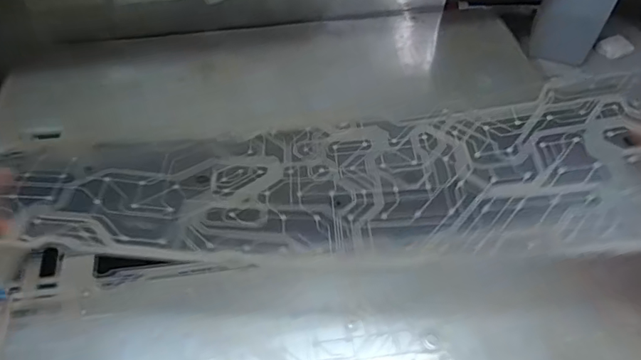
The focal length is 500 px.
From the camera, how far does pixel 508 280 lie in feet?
0.910

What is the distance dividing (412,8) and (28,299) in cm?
39.4

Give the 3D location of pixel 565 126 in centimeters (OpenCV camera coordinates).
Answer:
(14.7, -3.2, 30.3)

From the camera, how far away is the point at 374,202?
0.289m

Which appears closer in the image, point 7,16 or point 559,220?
point 559,220

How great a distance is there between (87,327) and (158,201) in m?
0.090

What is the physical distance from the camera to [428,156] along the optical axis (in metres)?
0.308

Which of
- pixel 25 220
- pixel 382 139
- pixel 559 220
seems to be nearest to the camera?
pixel 25 220

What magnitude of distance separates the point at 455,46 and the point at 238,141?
222mm

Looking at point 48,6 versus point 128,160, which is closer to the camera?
point 128,160

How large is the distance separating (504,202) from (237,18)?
0.288 m

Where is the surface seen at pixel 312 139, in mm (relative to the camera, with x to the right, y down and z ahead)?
(-5, -27, 326)

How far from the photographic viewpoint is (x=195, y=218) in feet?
0.879

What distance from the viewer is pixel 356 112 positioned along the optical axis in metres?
0.473

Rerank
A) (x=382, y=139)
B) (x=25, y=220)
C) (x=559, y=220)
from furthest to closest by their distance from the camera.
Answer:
(x=382, y=139) > (x=559, y=220) > (x=25, y=220)

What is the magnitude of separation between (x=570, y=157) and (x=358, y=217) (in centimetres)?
12.9

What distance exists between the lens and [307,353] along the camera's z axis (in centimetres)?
28.4

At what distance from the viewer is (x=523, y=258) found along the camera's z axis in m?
0.273

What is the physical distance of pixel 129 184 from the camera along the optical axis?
0.278 metres

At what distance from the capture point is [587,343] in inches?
11.47

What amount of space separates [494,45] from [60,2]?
0.372 metres

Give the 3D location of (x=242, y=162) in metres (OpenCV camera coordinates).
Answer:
(-0.049, -0.011, 0.310)

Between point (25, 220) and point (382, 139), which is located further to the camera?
point (382, 139)
